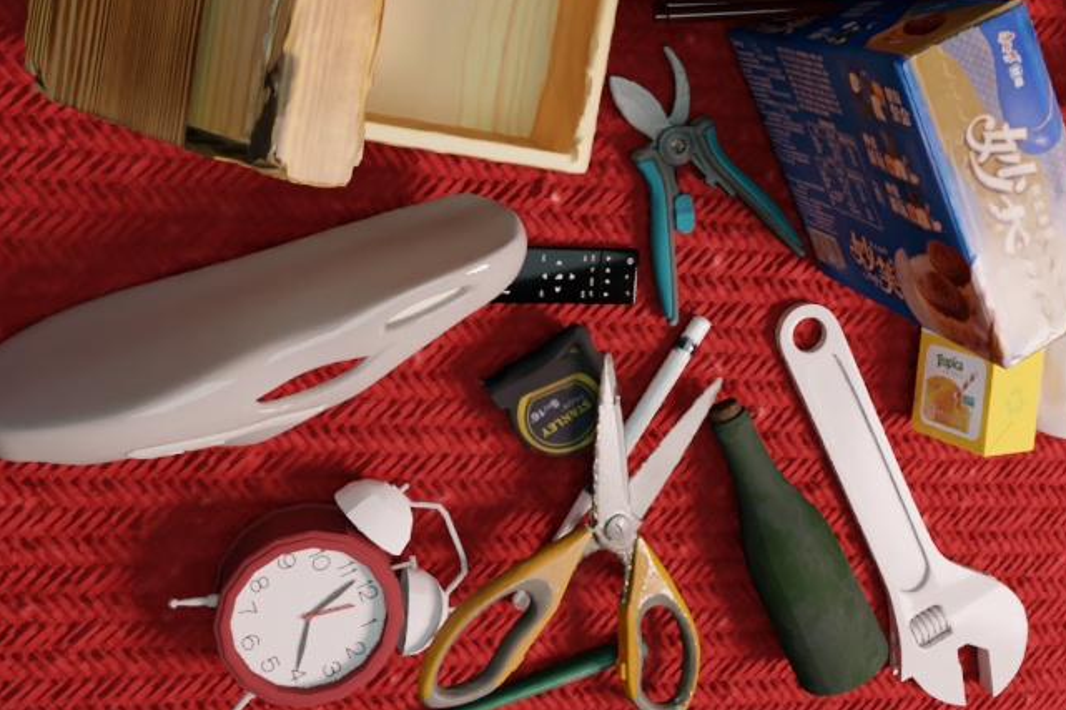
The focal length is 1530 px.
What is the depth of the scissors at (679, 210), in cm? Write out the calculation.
Opposite edges: (667, 48), (674, 322)
True span across the view ≈ 14.8 cm
Span in the image = sqrt((674 - 667)^2 + (322 - 48)^2) = 274 px
Distance from the camera = focal length * true span / span in the image = 1530 * 14.8 / 274 = 82.6 cm
